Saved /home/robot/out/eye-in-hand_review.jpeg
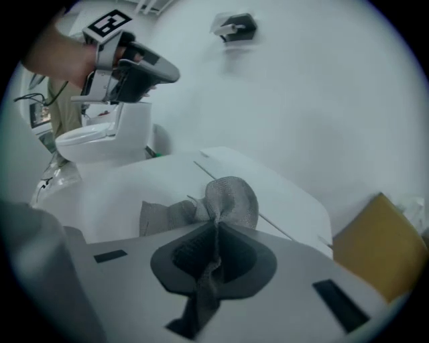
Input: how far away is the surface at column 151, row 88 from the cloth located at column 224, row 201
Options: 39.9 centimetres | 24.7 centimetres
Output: 24.7 centimetres
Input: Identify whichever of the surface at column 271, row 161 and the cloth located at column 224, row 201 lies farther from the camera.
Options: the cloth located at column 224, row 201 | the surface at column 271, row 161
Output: the surface at column 271, row 161
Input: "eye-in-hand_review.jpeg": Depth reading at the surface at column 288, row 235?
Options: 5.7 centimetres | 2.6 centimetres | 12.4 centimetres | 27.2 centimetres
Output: 12.4 centimetres
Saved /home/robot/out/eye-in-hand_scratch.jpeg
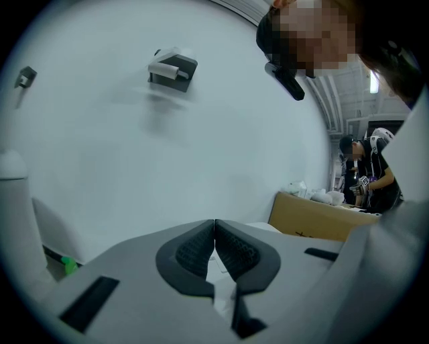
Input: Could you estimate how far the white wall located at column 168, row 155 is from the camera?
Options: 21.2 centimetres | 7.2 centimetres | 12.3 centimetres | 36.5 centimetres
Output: 36.5 centimetres
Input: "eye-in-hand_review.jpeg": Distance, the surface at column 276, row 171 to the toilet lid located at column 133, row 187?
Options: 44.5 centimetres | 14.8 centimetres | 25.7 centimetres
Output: 44.5 centimetres
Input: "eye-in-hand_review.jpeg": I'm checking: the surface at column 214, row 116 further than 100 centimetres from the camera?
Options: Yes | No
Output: No
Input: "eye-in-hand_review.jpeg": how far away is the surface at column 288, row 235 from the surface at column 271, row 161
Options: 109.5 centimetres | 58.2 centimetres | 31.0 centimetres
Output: 31.0 centimetres
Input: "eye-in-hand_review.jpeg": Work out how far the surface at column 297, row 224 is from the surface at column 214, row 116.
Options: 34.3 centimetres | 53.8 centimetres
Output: 53.8 centimetres
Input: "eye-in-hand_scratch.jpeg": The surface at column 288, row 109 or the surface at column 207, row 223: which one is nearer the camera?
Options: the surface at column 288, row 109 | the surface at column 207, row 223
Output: the surface at column 207, row 223
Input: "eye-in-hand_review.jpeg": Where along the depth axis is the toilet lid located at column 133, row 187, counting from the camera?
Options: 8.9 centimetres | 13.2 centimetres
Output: 13.2 centimetres
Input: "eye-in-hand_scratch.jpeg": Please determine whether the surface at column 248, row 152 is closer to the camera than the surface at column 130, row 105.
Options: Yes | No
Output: No
